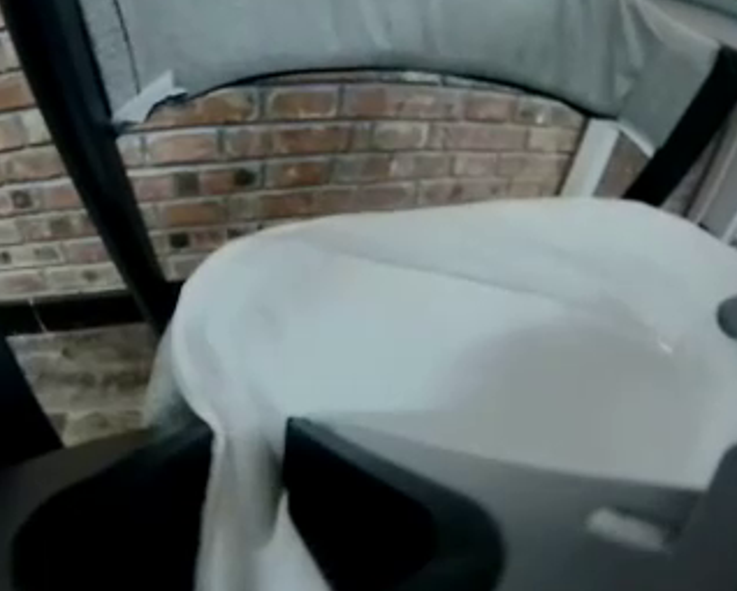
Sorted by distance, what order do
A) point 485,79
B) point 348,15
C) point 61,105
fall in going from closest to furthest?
point 61,105, point 348,15, point 485,79

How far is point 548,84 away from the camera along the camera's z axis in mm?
326

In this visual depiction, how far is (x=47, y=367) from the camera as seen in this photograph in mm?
521

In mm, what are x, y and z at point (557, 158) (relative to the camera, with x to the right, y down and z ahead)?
(459, -302, 797)

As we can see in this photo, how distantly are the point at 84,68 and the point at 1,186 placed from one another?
1.683 feet

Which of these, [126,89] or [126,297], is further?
[126,297]

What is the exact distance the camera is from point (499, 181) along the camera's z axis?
30.31 inches

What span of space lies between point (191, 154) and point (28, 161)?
0.858 feet

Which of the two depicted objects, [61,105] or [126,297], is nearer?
[61,105]

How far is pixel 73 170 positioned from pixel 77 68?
0.155 feet

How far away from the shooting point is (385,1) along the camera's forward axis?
25.6cm

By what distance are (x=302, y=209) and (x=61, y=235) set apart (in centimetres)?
43.9

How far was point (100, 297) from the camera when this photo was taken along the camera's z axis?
0.548 metres

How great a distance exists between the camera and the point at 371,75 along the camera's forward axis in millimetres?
488

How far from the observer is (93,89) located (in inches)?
3.90

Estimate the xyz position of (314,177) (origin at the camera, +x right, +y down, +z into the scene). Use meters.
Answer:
(-0.086, -0.202, 0.574)

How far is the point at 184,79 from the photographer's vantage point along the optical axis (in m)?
0.161

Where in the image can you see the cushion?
(501, 344)
